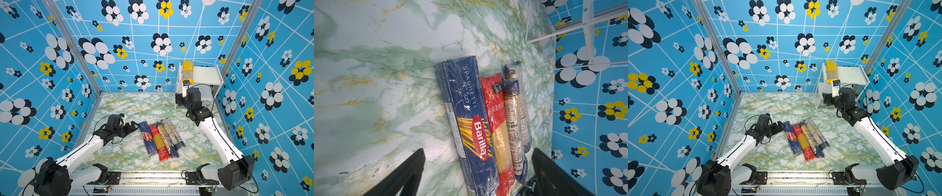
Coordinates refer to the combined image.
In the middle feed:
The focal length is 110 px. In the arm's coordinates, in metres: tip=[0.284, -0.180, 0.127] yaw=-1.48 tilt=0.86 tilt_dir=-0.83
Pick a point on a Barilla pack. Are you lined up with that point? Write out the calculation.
Barilla pack: at (466, 110)
Going straight down, the gripper lands at: (428, 125)
Gap right in the picture ~ 0.048 m
Gap up in the picture ~ 0.022 m
Picture right, in the arm's axes = (cos(yaw), sin(yaw)) = (cos(-1.48), sin(-1.48)) = (0.091, -0.996)
Picture up, in the arm's axes = (-sin(yaw), cos(yaw)) = (0.996, 0.091)
Move = gap right * picture right + gap up * picture up = 0.048 * (0.091, -0.996) + 0.022 * (0.996, 0.091) = (0.026, -0.046) m
Goal = tip + move = (0.284, -0.180) + (0.026, -0.046) = (0.310, -0.226) m
Length of the move = sqrt(0.026**2 + (-0.046)**2) = 0.053 m
Lined up (within 0.02 m)? 0.053 >= 0.02, so no
